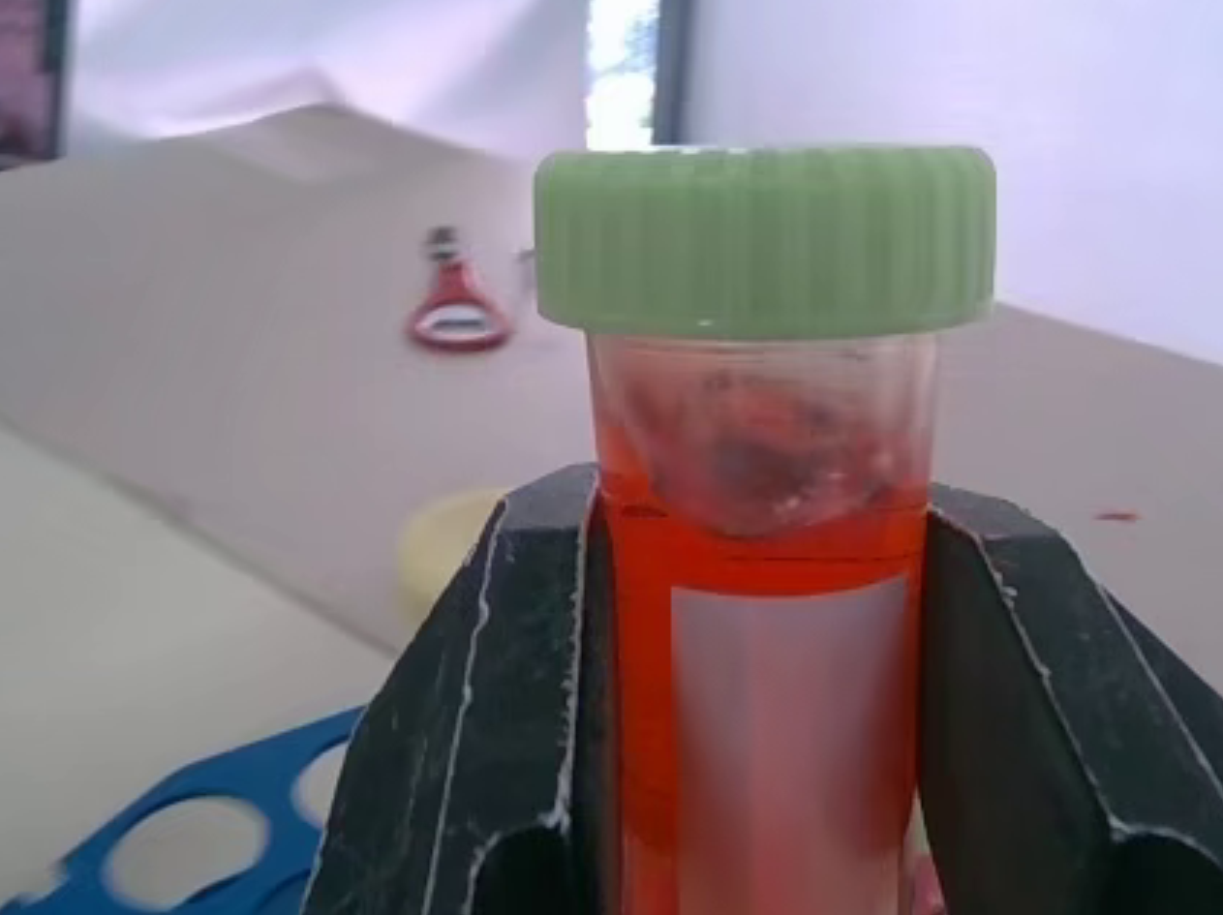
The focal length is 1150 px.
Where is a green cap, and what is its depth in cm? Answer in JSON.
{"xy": [762, 236], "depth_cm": 7.3}
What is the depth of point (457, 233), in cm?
64.6
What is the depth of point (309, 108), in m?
0.851
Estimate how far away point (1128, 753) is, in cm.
6.1
